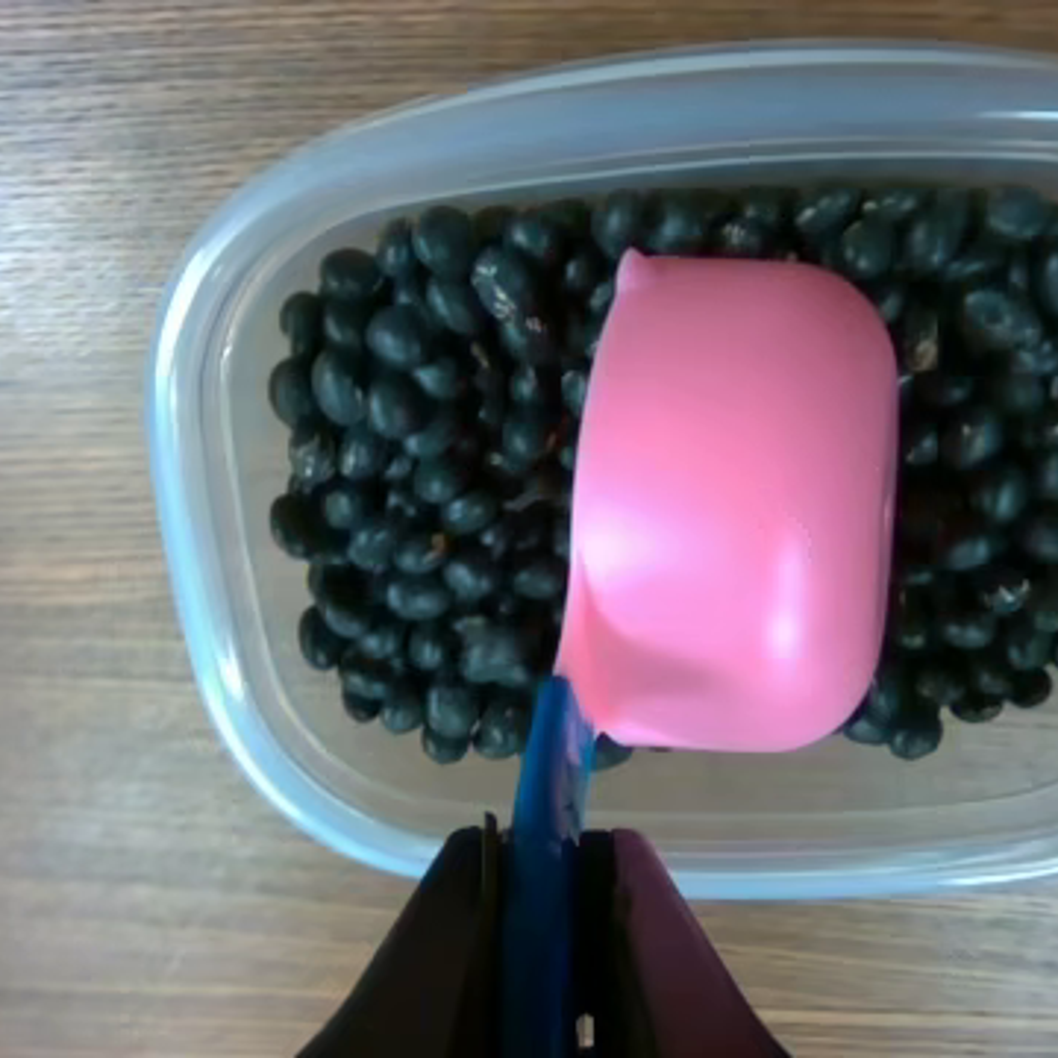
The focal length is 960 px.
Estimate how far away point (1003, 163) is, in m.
0.129
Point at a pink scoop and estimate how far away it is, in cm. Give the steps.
Position in the image: (733, 456)
Opposite edges: (711, 749), (754, 263)
Size in the image = √((754 − 711)² + (749 − 263)²) = 488 px
Actual size ≈ 6.8 cm
Distance = focal length × actual size / size in the image = 960 × 6.8 / 488 = 13.4 cm
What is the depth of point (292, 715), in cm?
15.6
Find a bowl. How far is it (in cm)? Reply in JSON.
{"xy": [994, 121], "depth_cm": 11.6}
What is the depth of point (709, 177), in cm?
13.6
